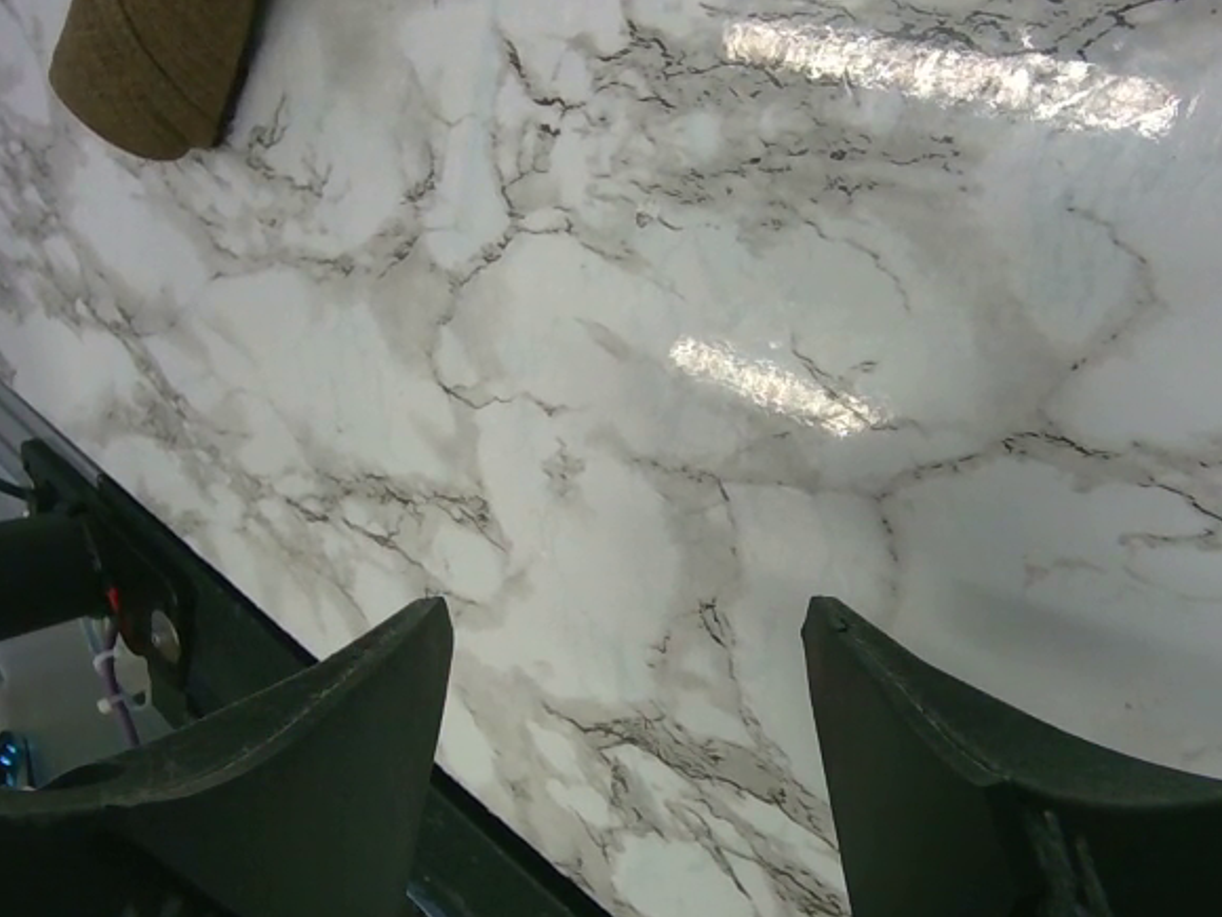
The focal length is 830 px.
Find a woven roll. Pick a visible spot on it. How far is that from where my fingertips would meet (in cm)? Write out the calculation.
Where the fingertips would meet: pixel (625, 617), depth ≈ 14.9 cm
Woven roll: pixel (144, 70), depth ≈ 25.5 cm
Forward = object depth - fingertip depth = 25.5 - 14.9 = 10.6 cm
Right of the fingertips ≈ -15.5 cm
Down from the fingertips ≈ -15.6 cm
Distance = √(forward² + right² + down²) = √(10.6² + (-15.5)² + (-15.6)²) = 24.4 cm
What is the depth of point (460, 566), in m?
0.276
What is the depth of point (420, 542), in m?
0.288
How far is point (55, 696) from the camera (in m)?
0.618
